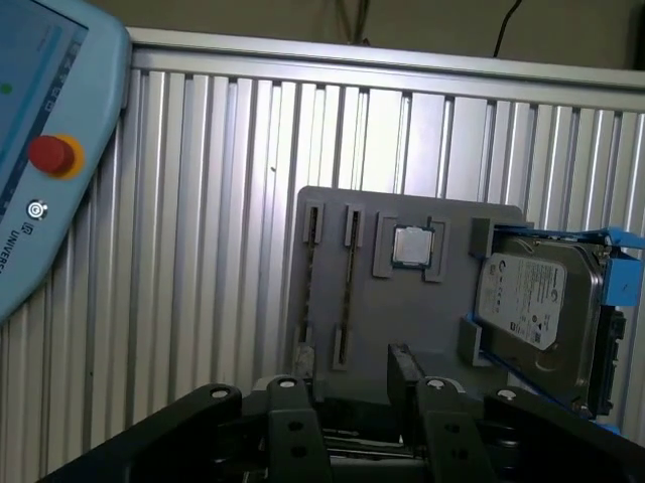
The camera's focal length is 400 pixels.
[request] Seen from the camera, is the motion right or left when the hand shifts sideways from where the ram is to where the teach pendant is?
[reply] left
[request] In a left-right flipped copy of this picture, which side would the blue bracket be on relative to the ram, left or right?
[reply] left
[request] If the small square silver chip at (411, 248) and the blue bracket swapped places, which one would move rightward in the picture, the small square silver chip at (411, 248) or the blue bracket?
[reply] the small square silver chip
[request] To centre the teach pendant in the next shot, should the wrist yaw right or left?
[reply] left
